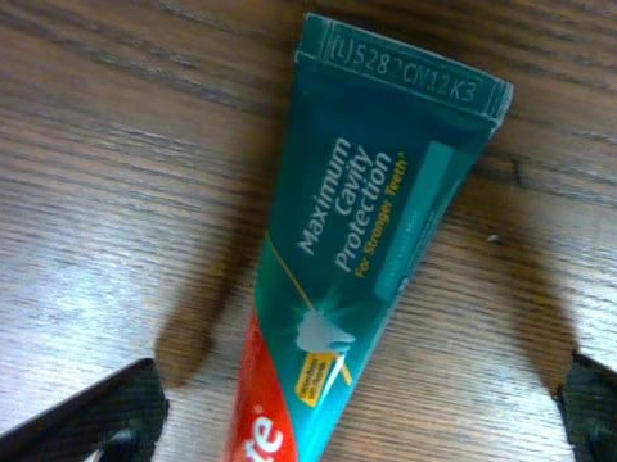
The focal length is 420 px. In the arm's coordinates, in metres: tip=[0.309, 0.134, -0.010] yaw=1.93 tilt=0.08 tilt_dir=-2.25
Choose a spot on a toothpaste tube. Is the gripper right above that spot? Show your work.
Toothpaste tube: at (397, 111)
Spot straight below the gripper: (362, 373)
Gap right in the picture ~ 0.005 m
Gap up in the picture ~ 0.060 m
Picture right, in the arm's axes = (cos(yaw), sin(yaw)) = (cos(1.93), sin(1.93)) = (-0.352, 0.936)
Picture up, in the arm's axes = (-sin(yaw), cos(yaw)) = (-0.936, -0.352)
Move = gap right * picture right + gap up * picture up = 0.005 * (-0.352, 0.936) + 0.060 * (-0.936, -0.352) = (-0.058, -0.016) m
New position = tip + move = (0.309, 0.134) + (-0.058, -0.016) = (0.251, 0.118) m
Length of the move = sqrt((-0.058)**2 + (-0.016)**2) = 0.060 m
Lined up (within 0.02 m)? 0.060 >= 0.02, so no
